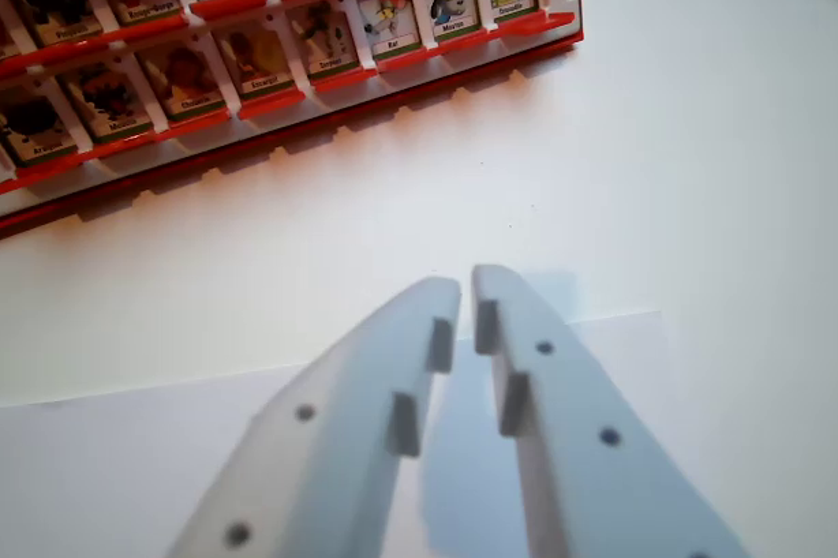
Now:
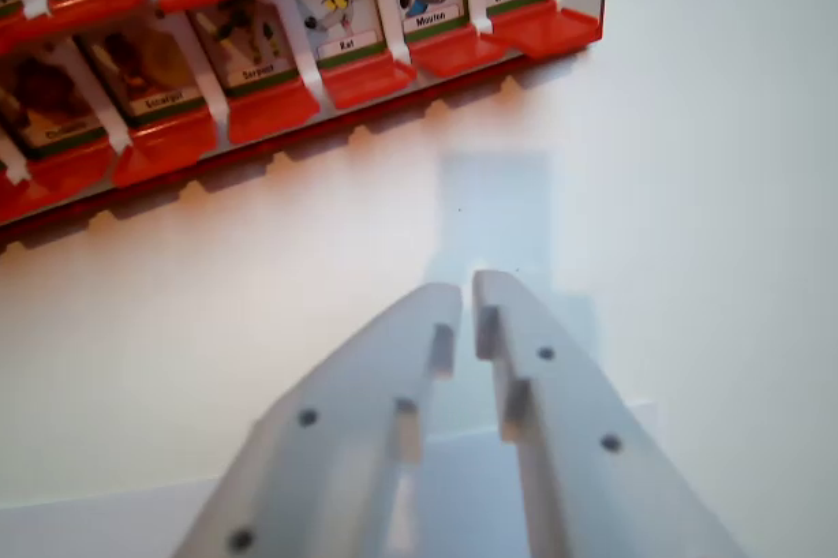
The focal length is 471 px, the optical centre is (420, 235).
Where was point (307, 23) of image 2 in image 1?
[366, 28]
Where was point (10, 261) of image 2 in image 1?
[142, 204]
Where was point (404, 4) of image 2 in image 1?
[433, 16]
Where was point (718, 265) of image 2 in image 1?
[698, 206]
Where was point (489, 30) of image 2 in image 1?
[496, 28]
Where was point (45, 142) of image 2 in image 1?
[181, 110]
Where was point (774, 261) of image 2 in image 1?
[747, 203]
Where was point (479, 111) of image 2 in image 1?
[492, 96]
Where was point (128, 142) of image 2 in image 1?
[239, 110]
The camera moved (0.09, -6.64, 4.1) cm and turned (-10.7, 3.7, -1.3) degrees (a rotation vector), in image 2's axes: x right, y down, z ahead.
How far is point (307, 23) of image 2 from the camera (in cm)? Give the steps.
Match in image 1: (366, 28)
Lens distortion: small
Without the rotation = (366, 28) rotated by (10.7, -3.7, 1.3) degrees = (333, -92)
Parallax in y = -92 - 23 = -115 px
Pixels from centre = -92 - 235 = -327 px
Depth = (focal length · move down - pixels from centre · move ahead) / parallax = (471 · (-6.64) - (-327) · 4.1) / (-115) = (-3127.44 - (-1340.7)) / (-115) = -1786.74 / (-115) = 15.5 cm
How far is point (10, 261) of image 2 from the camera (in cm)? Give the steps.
Match in image 1: (142, 204)
Lens distortion: small
Without the rotation = (142, 204) rotated by (10.7, -3.7, 1.3) degrees = (91, 103)
Parallax in y = 103 - 261 = -158 px
Pixels from centre = 103 - 235 = -132 px
Depth = (focal length · move down - pixels from centre · move ahead) / parallax = (471 · (-6.64) - (-132) · 4.1) / (-158) = (-3127.44 - (-541.2)) / (-158) = -2586.24 / (-158) = 16.4 cm
